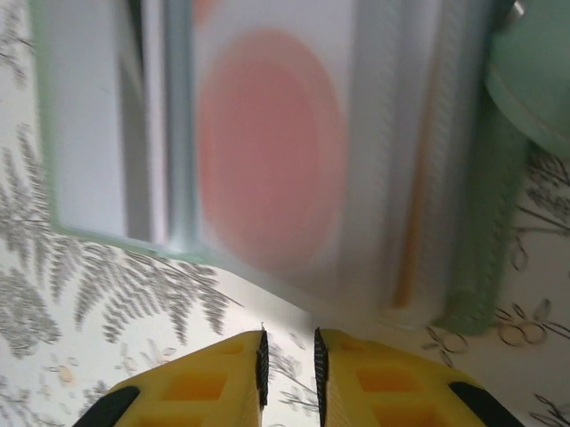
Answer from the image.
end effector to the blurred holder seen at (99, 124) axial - 2 in
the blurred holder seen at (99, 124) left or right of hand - left
